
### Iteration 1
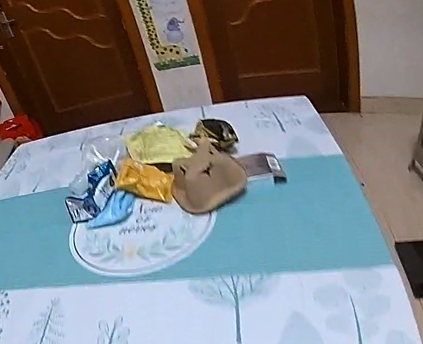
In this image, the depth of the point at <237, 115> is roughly 0.72 metres.
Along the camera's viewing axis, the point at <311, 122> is 0.67 metres out.
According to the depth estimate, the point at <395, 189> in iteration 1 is 1.56 metres from the camera.
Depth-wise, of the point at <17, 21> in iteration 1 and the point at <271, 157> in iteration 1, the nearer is the point at <271, 157> in iteration 1.

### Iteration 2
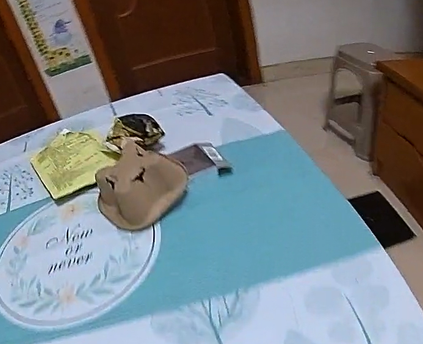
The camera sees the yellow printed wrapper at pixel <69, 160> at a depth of 0.51 metres.
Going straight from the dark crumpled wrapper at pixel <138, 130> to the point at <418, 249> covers 1.11 metres.
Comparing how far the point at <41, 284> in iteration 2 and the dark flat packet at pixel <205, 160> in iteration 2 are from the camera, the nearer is the point at <41, 284> in iteration 2.
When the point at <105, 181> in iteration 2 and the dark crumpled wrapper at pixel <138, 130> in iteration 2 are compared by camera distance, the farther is the dark crumpled wrapper at pixel <138, 130> in iteration 2.
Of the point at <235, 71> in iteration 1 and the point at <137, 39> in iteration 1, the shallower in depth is the point at <137, 39> in iteration 1.
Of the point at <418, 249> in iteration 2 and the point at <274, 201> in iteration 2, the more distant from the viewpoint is the point at <418, 249> in iteration 2.
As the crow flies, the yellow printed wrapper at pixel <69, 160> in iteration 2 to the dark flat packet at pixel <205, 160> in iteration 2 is 0.20 metres.
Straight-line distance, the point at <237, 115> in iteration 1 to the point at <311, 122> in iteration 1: 0.14 metres.
